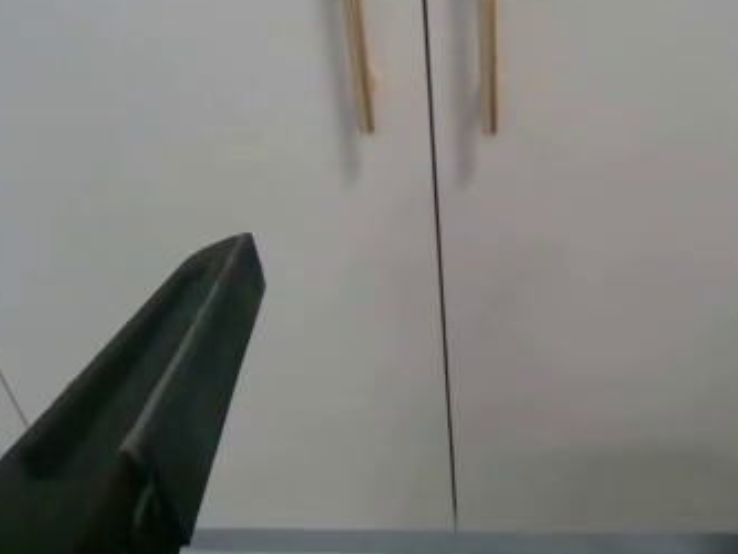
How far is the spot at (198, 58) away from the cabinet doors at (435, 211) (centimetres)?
Just about 19.0 centimetres.
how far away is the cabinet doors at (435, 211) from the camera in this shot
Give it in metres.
Around 0.529 metres.
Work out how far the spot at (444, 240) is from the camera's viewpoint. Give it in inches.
Roughly 21.3 inches from the viewpoint.
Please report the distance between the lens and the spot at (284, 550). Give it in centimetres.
The depth is 82.3 centimetres.
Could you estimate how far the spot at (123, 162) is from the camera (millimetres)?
Roughly 543 millimetres.
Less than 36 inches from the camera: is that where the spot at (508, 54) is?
yes
